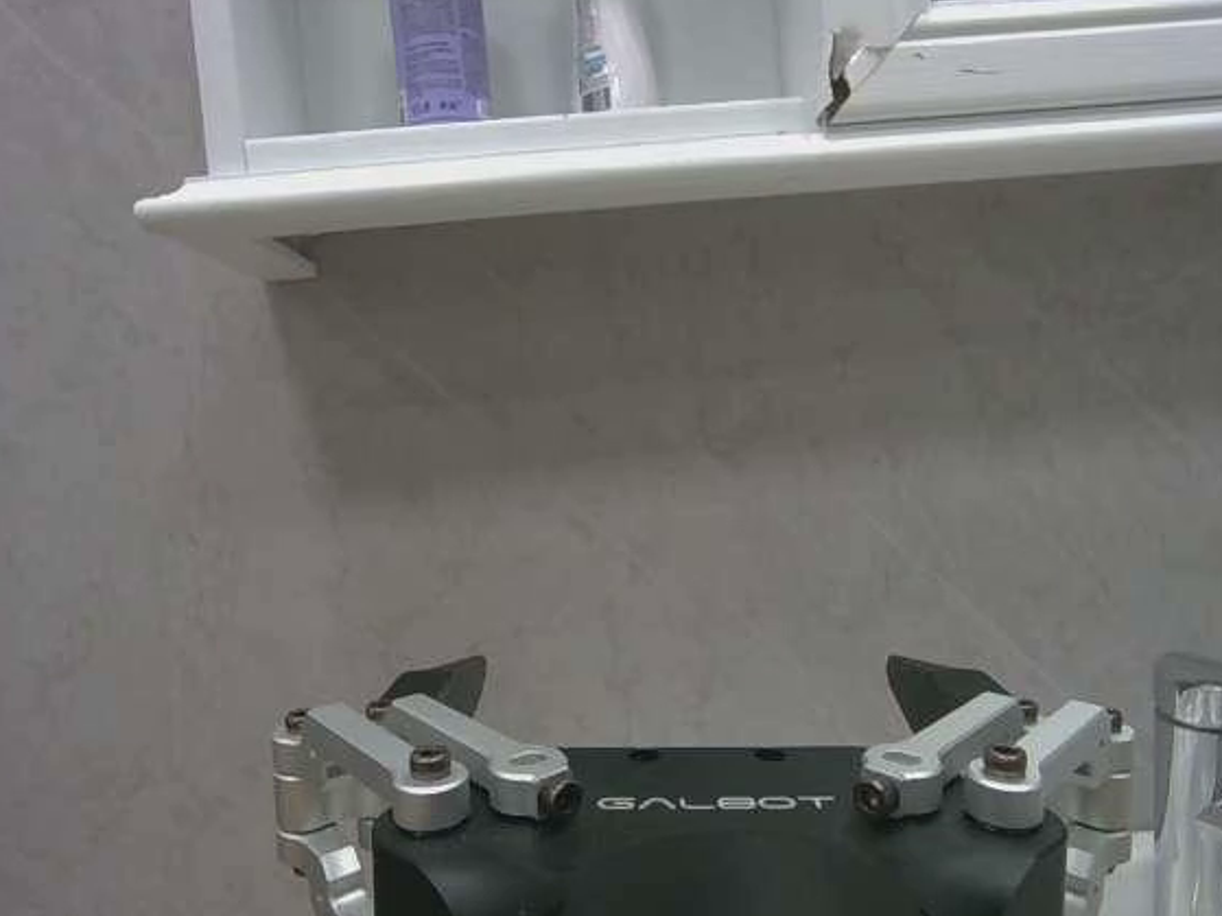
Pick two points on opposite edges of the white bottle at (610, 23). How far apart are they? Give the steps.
Actual span ≈ 3.5 cm
Opposite edges: (575, 25), (643, 23)
Span in pixels = √((643 − 575)² + (25 − 23)²) = 68 px
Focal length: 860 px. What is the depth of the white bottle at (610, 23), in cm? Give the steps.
Depth = focal length × actual span / span in pixels = 860 × 3.5 / 68 = 44.3 cm
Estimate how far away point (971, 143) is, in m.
0.376
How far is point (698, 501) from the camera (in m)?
0.498
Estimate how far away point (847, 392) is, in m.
0.499
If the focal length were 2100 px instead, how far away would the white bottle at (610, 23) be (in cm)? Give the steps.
Depth = focal length × actual span / span in pixels = 2100 × 3.5 / 68 = 108.1 cm
